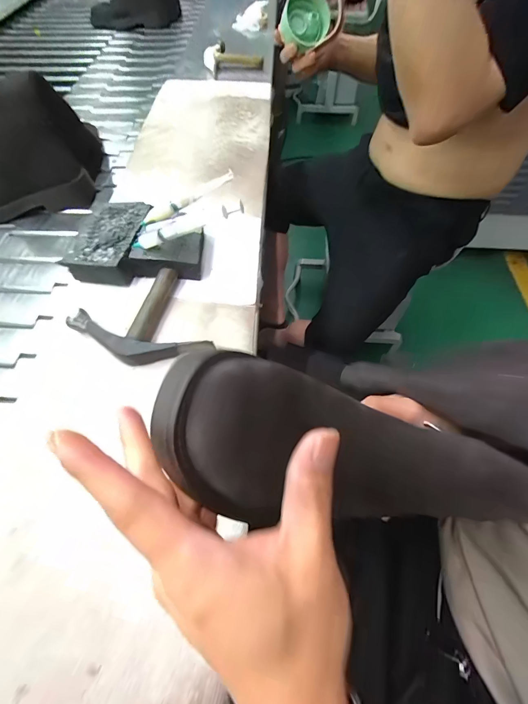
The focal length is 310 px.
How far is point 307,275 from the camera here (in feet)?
4.491

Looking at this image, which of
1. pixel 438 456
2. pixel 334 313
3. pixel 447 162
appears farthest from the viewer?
pixel 334 313

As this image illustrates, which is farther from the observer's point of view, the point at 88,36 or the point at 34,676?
the point at 88,36

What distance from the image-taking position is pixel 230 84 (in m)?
0.742

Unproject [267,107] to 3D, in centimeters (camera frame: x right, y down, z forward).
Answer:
(0.7, -53.2, 66.9)

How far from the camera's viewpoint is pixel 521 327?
1.543m

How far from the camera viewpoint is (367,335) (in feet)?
2.876

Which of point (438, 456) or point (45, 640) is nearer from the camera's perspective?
point (438, 456)

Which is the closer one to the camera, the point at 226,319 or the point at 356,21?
the point at 226,319

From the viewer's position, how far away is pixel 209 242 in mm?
457

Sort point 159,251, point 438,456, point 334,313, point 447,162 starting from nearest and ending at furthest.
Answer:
point 438,456 < point 159,251 < point 447,162 < point 334,313

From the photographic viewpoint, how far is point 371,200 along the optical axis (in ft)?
2.428

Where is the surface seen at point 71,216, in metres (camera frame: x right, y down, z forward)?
(-0.364, -0.257, 0.582)

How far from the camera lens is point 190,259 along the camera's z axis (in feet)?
1.296

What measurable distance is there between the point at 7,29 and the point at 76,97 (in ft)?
2.361

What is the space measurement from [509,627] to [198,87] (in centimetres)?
104.8

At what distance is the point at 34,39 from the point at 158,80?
0.685m

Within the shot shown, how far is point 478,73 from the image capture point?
40.8cm

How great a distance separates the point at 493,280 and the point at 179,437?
1780 millimetres

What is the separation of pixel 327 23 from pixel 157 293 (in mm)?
598

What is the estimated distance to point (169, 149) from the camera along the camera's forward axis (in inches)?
21.95

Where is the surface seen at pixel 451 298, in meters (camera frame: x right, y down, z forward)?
(0.929, -0.266, 1.524)

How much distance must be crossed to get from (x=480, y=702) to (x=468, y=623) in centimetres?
4.6
